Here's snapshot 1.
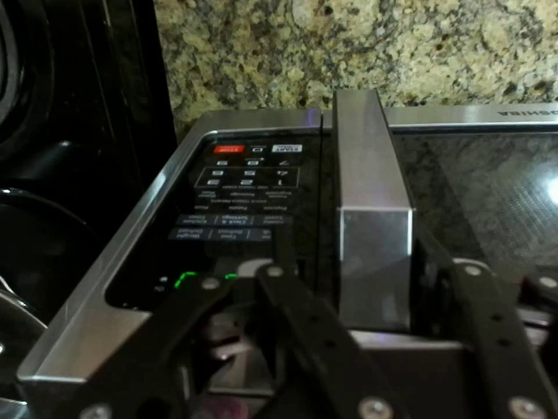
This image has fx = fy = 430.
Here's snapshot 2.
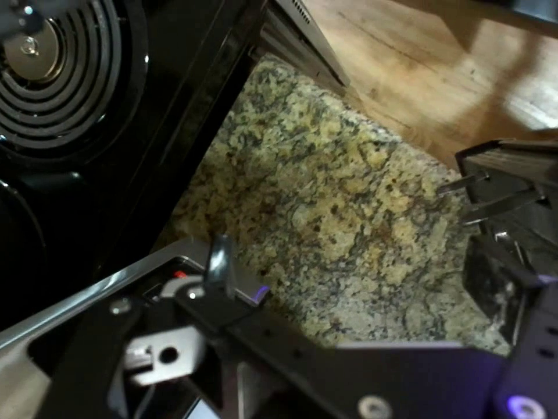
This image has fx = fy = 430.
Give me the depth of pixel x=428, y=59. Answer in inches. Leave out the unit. 46.4
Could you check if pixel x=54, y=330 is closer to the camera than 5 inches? No
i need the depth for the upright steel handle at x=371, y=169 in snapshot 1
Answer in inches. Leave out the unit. 6.9
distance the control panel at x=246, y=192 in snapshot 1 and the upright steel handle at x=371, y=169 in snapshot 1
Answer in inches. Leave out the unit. 3.4
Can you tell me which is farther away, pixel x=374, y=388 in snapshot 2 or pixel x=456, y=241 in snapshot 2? pixel x=456, y=241 in snapshot 2
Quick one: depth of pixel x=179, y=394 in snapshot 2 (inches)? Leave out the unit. 10.0
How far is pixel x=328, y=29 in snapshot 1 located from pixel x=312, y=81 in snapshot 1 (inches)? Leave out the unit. 1.7
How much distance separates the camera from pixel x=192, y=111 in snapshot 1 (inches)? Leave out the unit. 15.3
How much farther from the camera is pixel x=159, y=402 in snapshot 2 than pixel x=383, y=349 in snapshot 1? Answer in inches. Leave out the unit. 5.8
